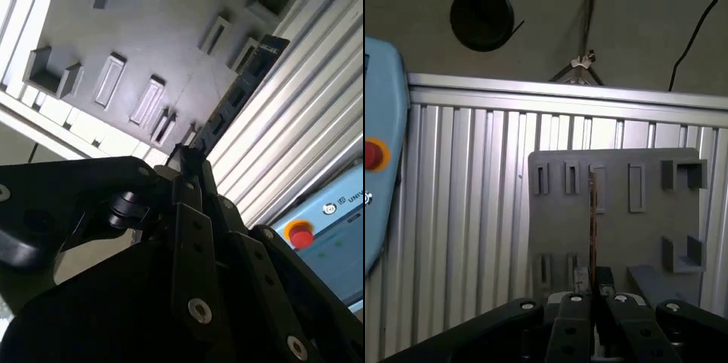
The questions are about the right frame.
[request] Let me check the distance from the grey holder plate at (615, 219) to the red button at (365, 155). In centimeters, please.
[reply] 28.2 centimeters or so.
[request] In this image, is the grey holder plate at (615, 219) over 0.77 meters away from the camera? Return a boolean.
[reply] False
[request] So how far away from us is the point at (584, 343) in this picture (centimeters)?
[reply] 8.3 centimeters.
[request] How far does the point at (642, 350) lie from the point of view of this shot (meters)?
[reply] The point at (642, 350) sits about 0.078 meters away.
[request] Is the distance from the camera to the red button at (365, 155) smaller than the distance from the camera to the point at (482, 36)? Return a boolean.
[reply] True
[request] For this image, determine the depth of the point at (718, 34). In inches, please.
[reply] That's 43.3 inches.
